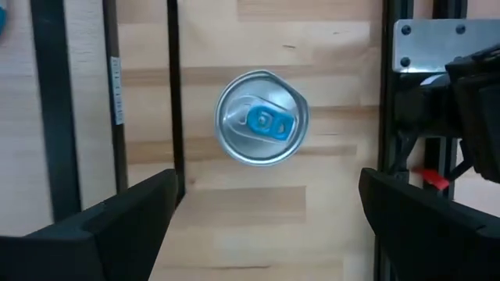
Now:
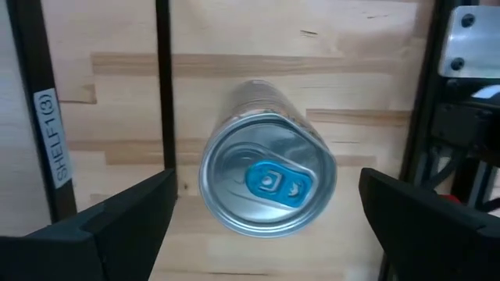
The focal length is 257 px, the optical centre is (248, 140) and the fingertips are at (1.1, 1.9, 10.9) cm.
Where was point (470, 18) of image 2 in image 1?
[407, 28]
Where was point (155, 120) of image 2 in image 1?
[166, 123]
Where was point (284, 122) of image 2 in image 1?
[271, 77]
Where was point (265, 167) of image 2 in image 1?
[260, 109]
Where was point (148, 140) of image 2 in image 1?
[161, 141]
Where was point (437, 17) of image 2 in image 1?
[386, 30]
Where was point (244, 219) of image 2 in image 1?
[247, 156]
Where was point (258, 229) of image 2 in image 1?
[258, 162]
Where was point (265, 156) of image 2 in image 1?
[259, 102]
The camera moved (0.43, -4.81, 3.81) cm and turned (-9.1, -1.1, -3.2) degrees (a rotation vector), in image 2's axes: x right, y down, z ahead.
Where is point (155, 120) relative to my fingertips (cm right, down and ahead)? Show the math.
Match in image 1: (166, 123)
Lens distortion: small
Without the rotation = (166, 123) rotated by (9.1, 1.1, 3.2) degrees = (172, 77)
Disparity in y = 77 - 120 = -43 px
Pixels from centre = 77 - 140 = -63 px
Depth = (focal length * move down - pixels from centre * move ahead) / disparity = (257 * (-4.81) - (-63) * 3.81) / (-43) = (-1236.17 - (-240.03)) / (-43) = -996.14 / (-43) = 23.2 cm
Right of the camera: about -8.6 cm
Down from the camera: about -1.8 cm
Offset = (right, down, depth) - fingertips = (-8.6, -1.8, 23.2) - (1.1, 1.9, 10.9) = (-9.7, -3.7, 12.3) cm
Would closing now pinch that exact spot? no
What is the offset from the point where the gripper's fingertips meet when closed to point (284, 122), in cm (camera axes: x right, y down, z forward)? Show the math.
Match in image 1: (271, 77)
Lens distortion: small
Without the rotation = (271, 77) rotated by (9.1, 1.1, 3.2) degrees = (282, 33)
Disparity in y = 33 - 122 = -89 px
Pixels from centre = 33 - 140 = -107 px
Depth = (focal length * move down - pixels from centre * move ahead) / disparity = (257 * (-4.81) - (-107) * 3.81) / (-89) = (-1236.17 - (-407.67)) / (-89) = -828.5 / (-89) = 9.3 cm
Right of the camera = (x - centre x) * depth / focal length = (284 - 248) * 9.3 / 257 = 1.3 cm
Down from the camera = (y - centre y) * depth / focal length = (122 - 140) * 9.3 / 257 = -0.7 cm
Offset = (right, down, depth) - fingertips = (1.3, -0.7, 9.3) - (1.1, 1.9, 10.9) = (0.2, -2.6, -1.6) cm
Would closing now pinch that exact spot? no
